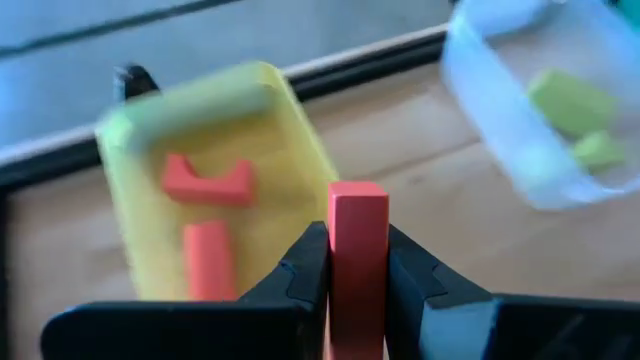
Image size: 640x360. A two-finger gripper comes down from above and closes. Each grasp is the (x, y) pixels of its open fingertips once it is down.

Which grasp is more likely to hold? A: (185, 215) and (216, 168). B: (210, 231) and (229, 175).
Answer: A

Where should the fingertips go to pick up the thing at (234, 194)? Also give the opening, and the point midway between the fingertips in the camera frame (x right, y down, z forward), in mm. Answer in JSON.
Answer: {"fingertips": [[208, 215], [217, 169]], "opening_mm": 40, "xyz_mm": [-87, 7, 257]}

